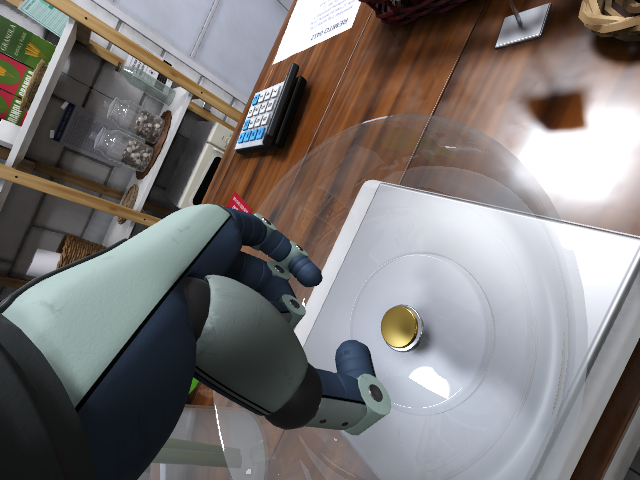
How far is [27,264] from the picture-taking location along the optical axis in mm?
1594

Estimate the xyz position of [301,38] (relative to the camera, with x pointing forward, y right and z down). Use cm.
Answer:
(55.6, -3.1, -34.2)

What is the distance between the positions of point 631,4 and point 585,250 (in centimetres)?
18.8

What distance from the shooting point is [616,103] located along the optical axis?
202mm

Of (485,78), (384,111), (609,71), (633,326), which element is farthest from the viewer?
(384,111)

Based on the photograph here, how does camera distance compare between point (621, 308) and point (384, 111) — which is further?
point (384, 111)

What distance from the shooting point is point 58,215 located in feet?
5.278

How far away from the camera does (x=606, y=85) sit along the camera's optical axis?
20.9 cm

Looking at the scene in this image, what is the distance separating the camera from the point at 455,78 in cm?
29.7

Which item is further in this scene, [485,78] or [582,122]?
[485,78]

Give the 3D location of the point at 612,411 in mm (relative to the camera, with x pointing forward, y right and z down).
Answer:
(163, 145, 85)

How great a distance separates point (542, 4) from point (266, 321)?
331 mm

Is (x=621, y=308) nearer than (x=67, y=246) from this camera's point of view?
Yes

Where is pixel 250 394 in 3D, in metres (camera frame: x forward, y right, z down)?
(0.081, -0.017, 0.038)

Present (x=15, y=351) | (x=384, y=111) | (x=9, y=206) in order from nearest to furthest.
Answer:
1. (x=15, y=351)
2. (x=384, y=111)
3. (x=9, y=206)

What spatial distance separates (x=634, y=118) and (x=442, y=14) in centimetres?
22.1

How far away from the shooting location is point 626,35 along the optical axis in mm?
199

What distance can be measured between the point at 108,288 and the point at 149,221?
153.6 cm

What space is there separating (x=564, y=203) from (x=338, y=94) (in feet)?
0.996

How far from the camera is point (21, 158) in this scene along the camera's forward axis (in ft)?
4.445

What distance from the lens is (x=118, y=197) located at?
67.19 inches

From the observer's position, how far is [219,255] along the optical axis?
96 millimetres

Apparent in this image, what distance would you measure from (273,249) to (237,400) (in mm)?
83
